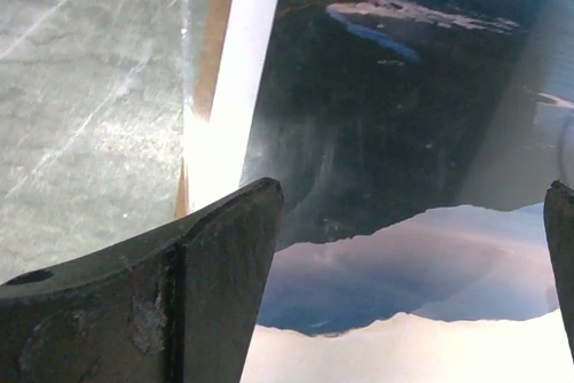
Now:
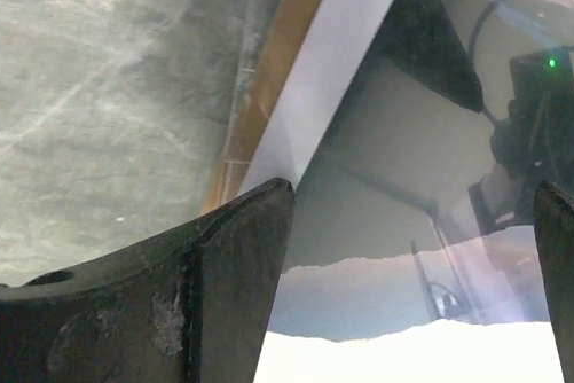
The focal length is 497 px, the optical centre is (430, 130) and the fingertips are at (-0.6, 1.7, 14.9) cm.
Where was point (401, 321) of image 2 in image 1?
[362, 314]
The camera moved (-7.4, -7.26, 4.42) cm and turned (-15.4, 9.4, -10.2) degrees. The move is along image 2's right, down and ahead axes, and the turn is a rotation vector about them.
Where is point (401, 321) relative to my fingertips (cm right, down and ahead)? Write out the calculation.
Match in image 1: (362, 314)
Lens distortion: small
Without the rotation = (362, 314) rotated by (15.4, -9.4, 10.2) degrees = (263, 156)
Shift in y = 156 - 321 = -165 px
Pixels from centre = 156 - 130 = 26 px
Depth = (focal length × move down - pixels from centre × move ahead) / shift = (497 × (-7.26) - 26 × 4.42) / (-165) = (-3608.22 - 114.92) / (-165) = -3723.14 / (-165) = 22.6 cm
Right of the camera = (x - centre x) × depth / focal length = (401 - 430) × 22.6 / 497 = -1.3 cm
Down from the camera = (y - centre y) × depth / focal length = (321 - 130) × 22.6 / 497 = 8.7 cm
From the fingertips = (right, down, depth) - fingertips = (-1.3, 8.7, 22.6) - (-0.6, 1.7, 14.9) = (-0.7, 7.0, 7.7) cm
Is that point where the fingertips would close? no
